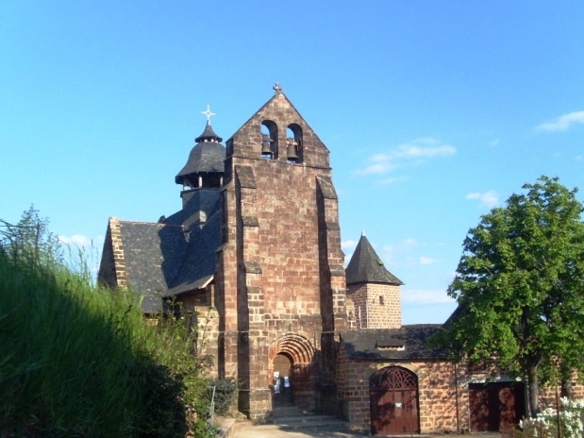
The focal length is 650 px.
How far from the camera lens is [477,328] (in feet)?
57.7

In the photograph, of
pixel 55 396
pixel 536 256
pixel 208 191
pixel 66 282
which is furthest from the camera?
pixel 208 191

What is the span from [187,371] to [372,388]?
459 inches

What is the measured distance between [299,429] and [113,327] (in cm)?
1403

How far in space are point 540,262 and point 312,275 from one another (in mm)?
10306

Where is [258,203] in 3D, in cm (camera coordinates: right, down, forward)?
(-133, -61, 2557)

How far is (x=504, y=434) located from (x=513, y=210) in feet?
19.9

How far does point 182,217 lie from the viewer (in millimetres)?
34265

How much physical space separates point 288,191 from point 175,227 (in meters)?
8.47

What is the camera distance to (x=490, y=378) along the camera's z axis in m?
19.4

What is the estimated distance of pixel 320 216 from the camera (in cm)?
2637

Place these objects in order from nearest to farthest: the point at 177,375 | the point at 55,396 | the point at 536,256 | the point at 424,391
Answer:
the point at 55,396
the point at 177,375
the point at 536,256
the point at 424,391

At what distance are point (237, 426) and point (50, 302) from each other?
15659 mm

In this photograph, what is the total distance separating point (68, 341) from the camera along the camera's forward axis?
23.3ft

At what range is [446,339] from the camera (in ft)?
62.5

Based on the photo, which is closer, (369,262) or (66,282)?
(66,282)

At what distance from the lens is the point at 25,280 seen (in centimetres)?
700

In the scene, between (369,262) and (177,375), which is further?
(369,262)

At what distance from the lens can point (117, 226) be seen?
29.8m

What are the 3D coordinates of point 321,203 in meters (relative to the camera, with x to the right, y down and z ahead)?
(1.18, -0.63, 26.34)

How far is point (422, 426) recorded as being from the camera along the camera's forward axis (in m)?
22.0

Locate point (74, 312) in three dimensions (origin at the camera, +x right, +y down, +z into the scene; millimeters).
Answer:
(-2629, 1132, 7916)
